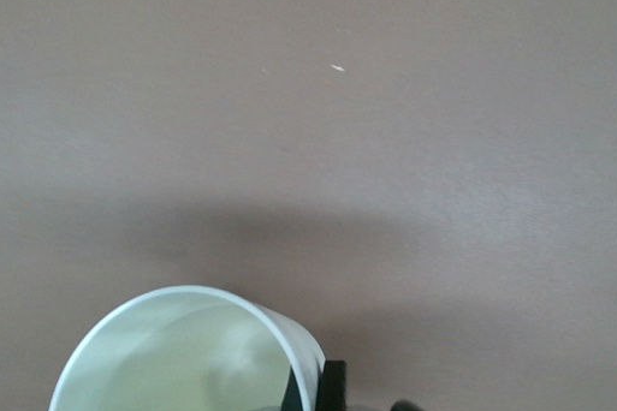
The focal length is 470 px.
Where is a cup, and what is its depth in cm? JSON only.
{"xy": [184, 355], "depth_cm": 17.7}
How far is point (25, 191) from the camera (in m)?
0.259
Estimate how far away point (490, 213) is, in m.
0.241
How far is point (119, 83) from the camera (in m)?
0.256
